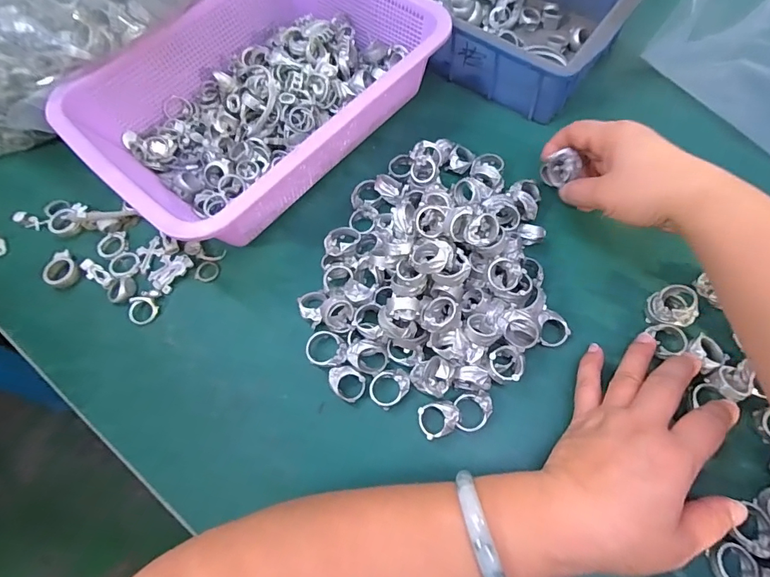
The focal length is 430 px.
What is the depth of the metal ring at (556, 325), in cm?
31.9
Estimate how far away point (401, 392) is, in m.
0.304
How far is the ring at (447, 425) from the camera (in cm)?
29.6
